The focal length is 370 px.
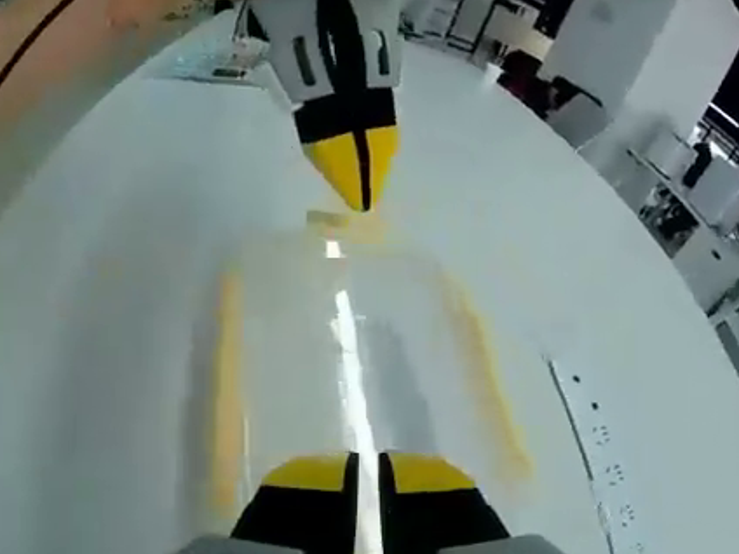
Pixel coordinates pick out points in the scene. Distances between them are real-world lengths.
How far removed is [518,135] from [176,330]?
88.8cm

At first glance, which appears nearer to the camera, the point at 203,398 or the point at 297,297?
the point at 203,398

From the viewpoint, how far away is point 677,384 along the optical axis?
0.360m

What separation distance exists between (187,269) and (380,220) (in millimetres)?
203

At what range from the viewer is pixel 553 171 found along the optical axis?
2.360 feet

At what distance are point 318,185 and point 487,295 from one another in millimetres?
217

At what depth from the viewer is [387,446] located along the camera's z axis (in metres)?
0.221

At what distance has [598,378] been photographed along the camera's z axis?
1.052 feet

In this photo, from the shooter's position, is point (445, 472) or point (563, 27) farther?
point (563, 27)

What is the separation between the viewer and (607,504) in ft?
0.723

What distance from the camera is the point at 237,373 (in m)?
0.226

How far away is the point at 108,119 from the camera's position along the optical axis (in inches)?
15.49

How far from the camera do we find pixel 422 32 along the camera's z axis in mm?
5795

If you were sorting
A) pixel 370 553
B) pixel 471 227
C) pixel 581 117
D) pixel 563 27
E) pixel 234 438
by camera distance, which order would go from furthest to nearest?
pixel 563 27, pixel 581 117, pixel 471 227, pixel 234 438, pixel 370 553

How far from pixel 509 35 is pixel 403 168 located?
7.104 m

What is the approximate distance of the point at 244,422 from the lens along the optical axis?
0.205 meters

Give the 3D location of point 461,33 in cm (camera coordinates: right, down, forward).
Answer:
(177.6, -475.1, 587.0)

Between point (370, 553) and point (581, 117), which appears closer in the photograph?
point (370, 553)

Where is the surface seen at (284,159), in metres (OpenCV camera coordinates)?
(-0.101, -0.142, 0.419)

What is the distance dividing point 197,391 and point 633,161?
3167 millimetres

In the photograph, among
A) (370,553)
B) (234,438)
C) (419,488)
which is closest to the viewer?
(419,488)

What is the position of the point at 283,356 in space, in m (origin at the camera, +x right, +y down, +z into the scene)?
(-0.060, 0.055, 0.246)

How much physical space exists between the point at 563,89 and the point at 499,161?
209.5 cm
